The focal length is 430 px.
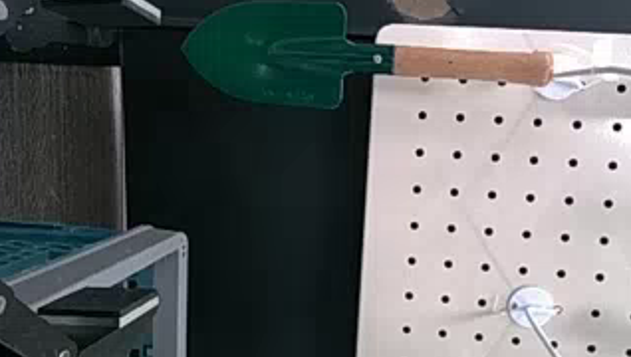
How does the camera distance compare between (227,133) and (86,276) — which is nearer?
(86,276)

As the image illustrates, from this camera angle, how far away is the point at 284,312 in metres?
0.403

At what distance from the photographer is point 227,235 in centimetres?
41.2

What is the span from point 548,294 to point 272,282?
0.234m

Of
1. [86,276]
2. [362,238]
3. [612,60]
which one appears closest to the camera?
[86,276]

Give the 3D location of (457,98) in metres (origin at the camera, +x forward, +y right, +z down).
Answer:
(0.314, 0.107, -0.061)

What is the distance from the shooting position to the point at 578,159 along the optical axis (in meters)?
0.302

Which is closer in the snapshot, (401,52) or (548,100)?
(401,52)

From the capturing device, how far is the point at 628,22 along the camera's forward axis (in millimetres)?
327

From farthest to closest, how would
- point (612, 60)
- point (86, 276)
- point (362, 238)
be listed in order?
point (362, 238) > point (612, 60) > point (86, 276)

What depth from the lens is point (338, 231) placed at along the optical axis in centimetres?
38.9

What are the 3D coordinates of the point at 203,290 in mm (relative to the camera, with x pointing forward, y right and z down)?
(425, -105, 106)

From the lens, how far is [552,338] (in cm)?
32.4

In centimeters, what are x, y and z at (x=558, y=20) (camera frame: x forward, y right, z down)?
(33.8, 20.6, -13.4)

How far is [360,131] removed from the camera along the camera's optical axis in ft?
1.224

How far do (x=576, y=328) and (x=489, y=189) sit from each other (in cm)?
12.8

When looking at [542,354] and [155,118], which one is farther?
[155,118]

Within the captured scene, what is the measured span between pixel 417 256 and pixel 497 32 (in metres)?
0.181

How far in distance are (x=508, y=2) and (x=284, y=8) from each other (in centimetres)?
21.5

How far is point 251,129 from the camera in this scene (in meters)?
0.396

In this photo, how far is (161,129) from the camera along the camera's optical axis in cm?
41.6

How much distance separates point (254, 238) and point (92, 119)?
0.190 m

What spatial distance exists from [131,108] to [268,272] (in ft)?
0.665
